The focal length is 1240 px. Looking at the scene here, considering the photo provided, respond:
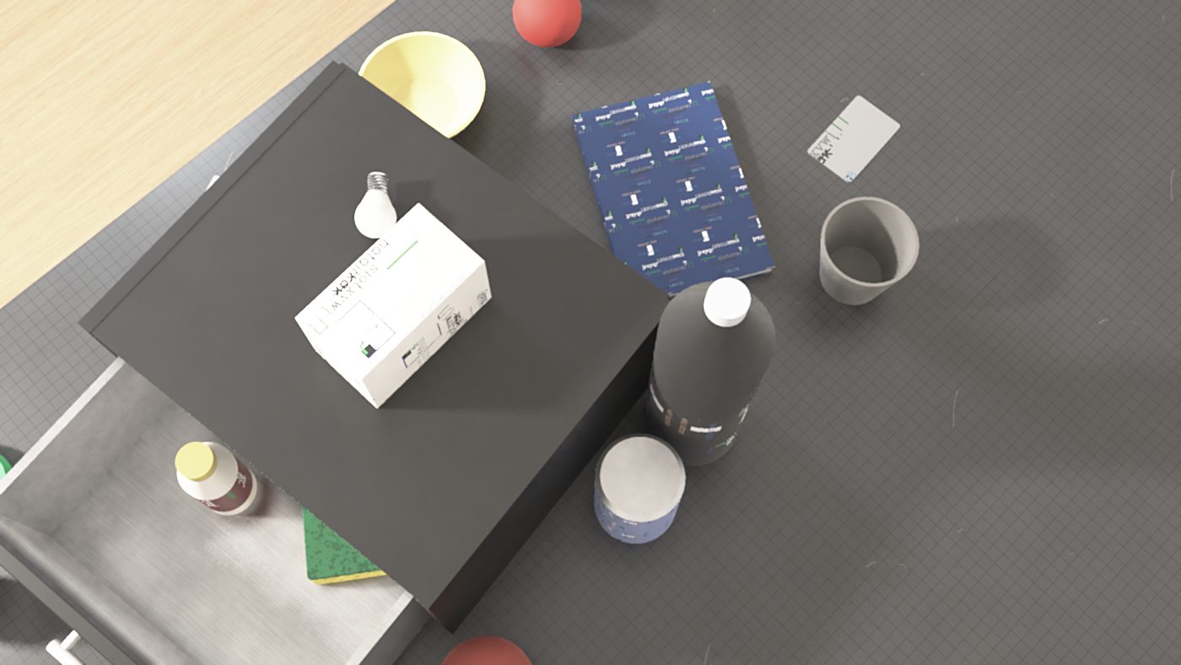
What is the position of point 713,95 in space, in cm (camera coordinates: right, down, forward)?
(12.3, -23.7, 124.0)

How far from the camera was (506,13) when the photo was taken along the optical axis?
4.219ft

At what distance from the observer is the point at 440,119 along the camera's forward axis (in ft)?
4.066

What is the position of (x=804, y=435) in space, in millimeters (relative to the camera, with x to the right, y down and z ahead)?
(197, 94, 1137)

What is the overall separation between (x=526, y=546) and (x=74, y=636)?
1.234 ft

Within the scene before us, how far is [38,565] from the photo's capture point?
95.8 cm

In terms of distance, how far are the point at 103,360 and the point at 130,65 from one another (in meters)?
1.213

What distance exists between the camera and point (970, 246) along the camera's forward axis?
120.1 cm

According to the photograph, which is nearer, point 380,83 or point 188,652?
point 188,652

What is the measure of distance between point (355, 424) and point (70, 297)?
0.401m

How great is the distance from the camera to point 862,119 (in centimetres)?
124.6

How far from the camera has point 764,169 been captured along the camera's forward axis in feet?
4.027

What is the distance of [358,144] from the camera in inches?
40.63

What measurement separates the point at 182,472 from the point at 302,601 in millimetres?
161

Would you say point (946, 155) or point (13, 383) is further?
point (946, 155)

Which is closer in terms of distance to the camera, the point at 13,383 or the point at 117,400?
the point at 117,400

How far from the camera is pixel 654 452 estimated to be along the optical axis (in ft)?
3.338
